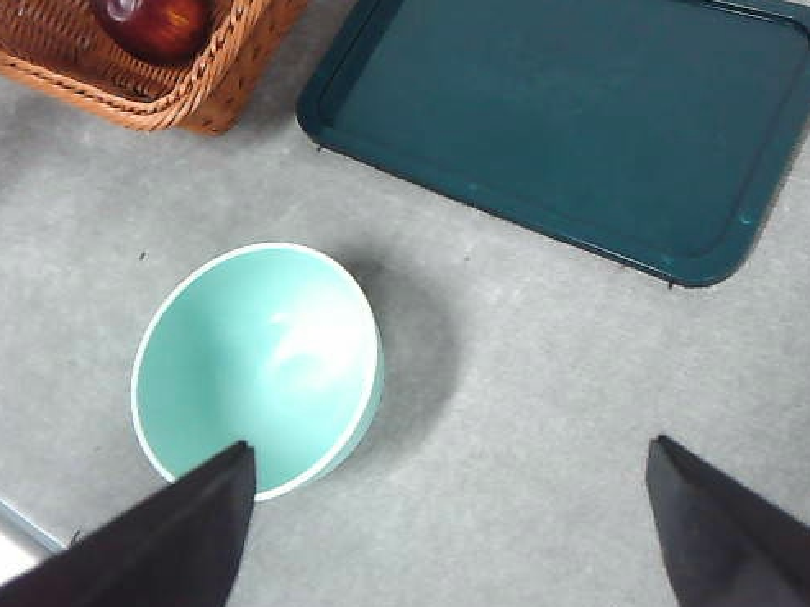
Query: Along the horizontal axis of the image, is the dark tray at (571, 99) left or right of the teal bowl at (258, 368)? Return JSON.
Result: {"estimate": "right"}
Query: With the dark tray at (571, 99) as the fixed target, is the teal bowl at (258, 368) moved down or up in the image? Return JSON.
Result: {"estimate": "up"}
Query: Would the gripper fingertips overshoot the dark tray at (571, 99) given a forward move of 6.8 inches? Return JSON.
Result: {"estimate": false}
